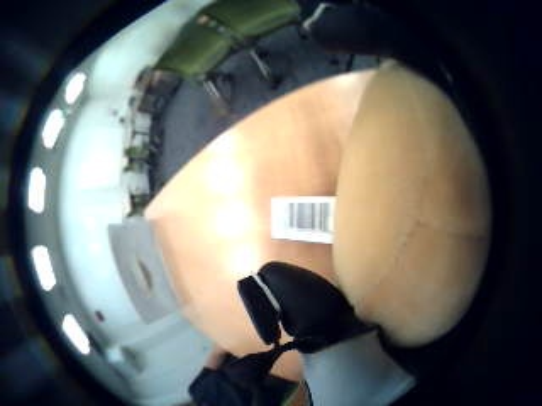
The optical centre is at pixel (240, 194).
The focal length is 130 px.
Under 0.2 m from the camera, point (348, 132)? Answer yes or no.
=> Yes
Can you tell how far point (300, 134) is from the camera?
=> 0.115 m
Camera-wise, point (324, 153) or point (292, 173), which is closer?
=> Point (324, 153)
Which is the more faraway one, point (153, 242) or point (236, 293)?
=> Point (153, 242)
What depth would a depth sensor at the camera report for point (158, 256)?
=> 0.359 m
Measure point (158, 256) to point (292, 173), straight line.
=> 0.456 m
